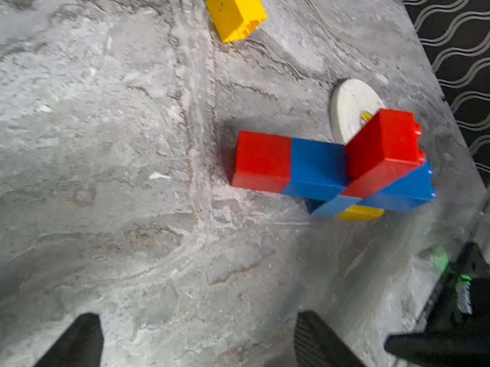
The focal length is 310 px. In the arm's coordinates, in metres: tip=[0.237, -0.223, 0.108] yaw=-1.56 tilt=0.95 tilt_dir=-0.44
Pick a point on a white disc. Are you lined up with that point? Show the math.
White disc: at (356, 102)
Where the gripper would land if it went straight down: (111, 307)
Gap right in the image ≈ 0.265 m
Gap up in the image ≈ 0.195 m
Image right, in the arm's axes = (cos(yaw), sin(yaw)) = (cos(-1.56), sin(-1.56)) = (0.011, -1.000)
Image up, in the arm's axes = (-sin(yaw), cos(yaw)) = (1.000, 0.011)
Move = gap right × image right + gap up × image up = 0.265 × (0.011, -1.000) + 0.195 × (1.000, 0.011) = (0.198, -0.263) m
Target = tip + move = (0.237, -0.223) + (0.198, -0.263) = (0.435, -0.486) m
Distance to move = √(0.198² + (-0.263)²) = 0.329 m
Lined up (within 0.02 m)? 0.329 ≥ 0.02, so no
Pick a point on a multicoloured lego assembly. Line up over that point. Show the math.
Multicoloured lego assembly: at (368, 177)
Where the gripper would land if it went straight down: (111, 307)
Gap right in the image ≈ 0.127 m
Gap up in the image ≈ 0.069 m
Image right, in the arm's axes = (cos(yaw), sin(yaw)) = (cos(-1.56), sin(-1.56)) = (0.011, -1.000)
Image up, in the arm's axes = (-sin(yaw), cos(yaw)) = (1.000, 0.011)
Move = gap right × image right + gap up × image up = 0.127 × (0.011, -1.000) + 0.069 × (1.000, 0.011) = (0.070, -0.126) m
Target = tip + move = (0.237, -0.223) + (0.070, -0.126) = (0.307, -0.349) m
Distance to move = √(0.070² + (-0.126)²) = 0.144 m
Lined up before moving (within 0.02 m)? 0.144 ≥ 0.02, so no
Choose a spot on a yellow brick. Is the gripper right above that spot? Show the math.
Yellow brick: at (234, 3)
Where the gripper would land if it went straight down: (111, 307)
Gap right in the image ≈ 0.071 m
Gap up in the image ≈ 0.214 m
Image right, in the arm's axes = (cos(yaw), sin(yaw)) = (cos(-1.56), sin(-1.56)) = (0.011, -1.000)
Image up, in the arm's axes = (-sin(yaw), cos(yaw)) = (1.000, 0.011)
Move = gap right × image right + gap up × image up = 0.071 × (0.011, -1.000) + 0.214 × (1.000, 0.011) = (0.215, -0.069) m
Target = tip + move = (0.237, -0.223) + (0.215, -0.069) = (0.452, -0.292) m
Distance to move = √(0.215² + (-0.069)²) = 0.226 m
Lined up (within 0.02 m)? 0.226 ≥ 0.02, so no
